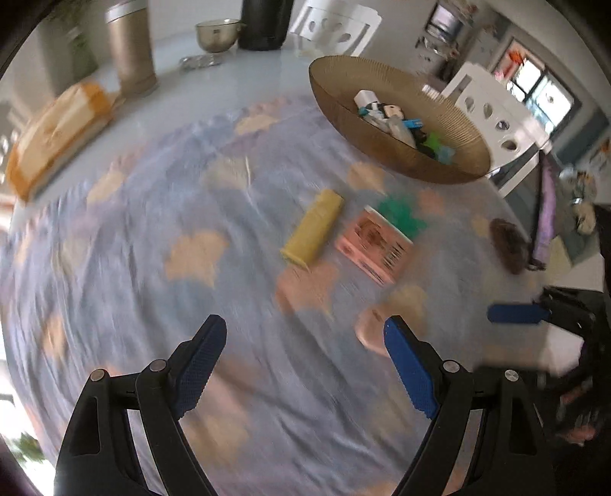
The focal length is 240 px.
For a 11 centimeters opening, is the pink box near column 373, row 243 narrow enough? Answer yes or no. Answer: Yes.
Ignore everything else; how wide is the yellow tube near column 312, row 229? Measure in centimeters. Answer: ~2.7 centimeters.
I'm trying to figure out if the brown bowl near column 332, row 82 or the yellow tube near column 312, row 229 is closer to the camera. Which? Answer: The yellow tube.
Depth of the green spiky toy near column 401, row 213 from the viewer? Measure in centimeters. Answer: ~21.3 centimeters.
